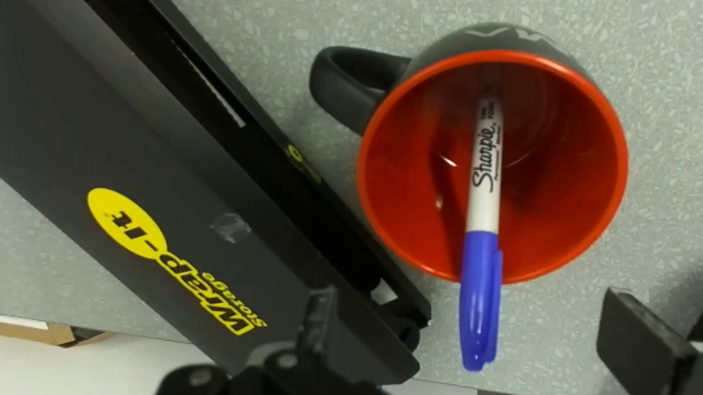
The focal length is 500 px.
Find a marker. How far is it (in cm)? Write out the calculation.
Pixel: (481, 257)
Edges: (475, 371), (493, 91)
Size in the image = √((493 - 475)² + (371 - 91)²) = 281 px
True size ≈ 11.0 cm
Distance from the camera = focal length × true size / size in the image = 500 × 11.0 / 281 = 19.6 cm
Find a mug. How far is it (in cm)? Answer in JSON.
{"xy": [405, 193], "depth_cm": 21.2}
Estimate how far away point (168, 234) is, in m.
0.264
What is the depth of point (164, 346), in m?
0.752
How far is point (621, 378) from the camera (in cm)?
14.7
